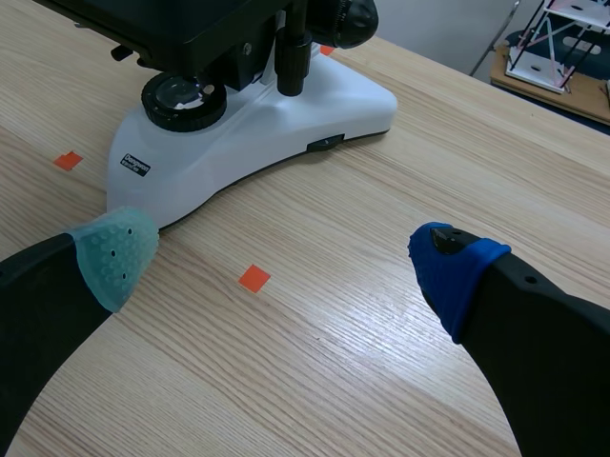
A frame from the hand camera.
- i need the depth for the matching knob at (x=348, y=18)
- 30.0 centimeters.
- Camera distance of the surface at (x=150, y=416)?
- 24.9 centimeters.
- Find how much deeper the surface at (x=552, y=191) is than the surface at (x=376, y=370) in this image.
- 11.9 centimeters.
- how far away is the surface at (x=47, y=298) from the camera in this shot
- 8.5 centimeters.
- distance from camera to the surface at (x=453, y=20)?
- 130.0 centimeters.
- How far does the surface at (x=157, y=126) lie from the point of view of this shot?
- 28.8 centimeters.
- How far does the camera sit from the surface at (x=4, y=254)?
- 29.5 centimeters.
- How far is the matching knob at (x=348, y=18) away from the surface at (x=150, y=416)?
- 33.2 centimeters.
